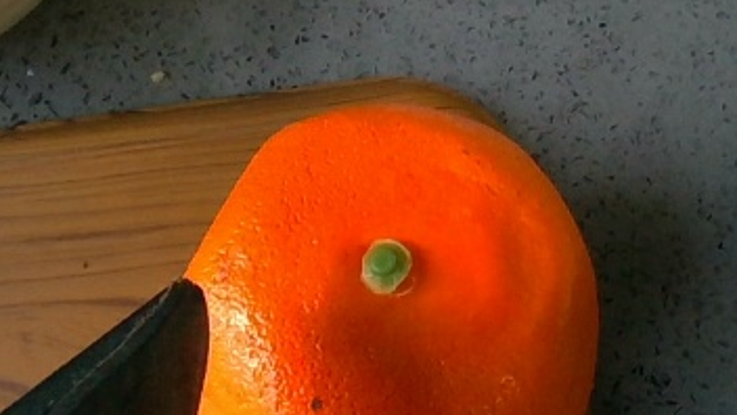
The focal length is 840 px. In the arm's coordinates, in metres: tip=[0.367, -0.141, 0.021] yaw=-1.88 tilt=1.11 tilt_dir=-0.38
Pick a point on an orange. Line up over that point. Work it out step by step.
Orange: pixel (390, 411)
Where the gripper would land: (495, 369)
Gap right in the picture ~ -0.015 m
Gap up in the picture ~ -0.006 m
Picture right, in the arm's axes = (cos(yaw), sin(yaw)) = (cos(-1.88), sin(-1.88)) = (-0.304, -0.953)
Picture up, in the arm's axes = (-sin(yaw), cos(yaw)) = (0.953, -0.304)
Move = gap right * picture right + gap up * picture up = -0.015 * (-0.304, -0.953) + (-0.006) * (0.953, -0.304) = (-0.001, 0.016) m
New position = tip + move = (0.367, -0.141) + (-0.001, 0.016) = (0.366, -0.125) m
Distance to move = sqrt((-0.001)**2 + 0.016**2) = 0.016 m
Lined up before the move (within 0.02 m)? 0.016 < 0.02, so yes
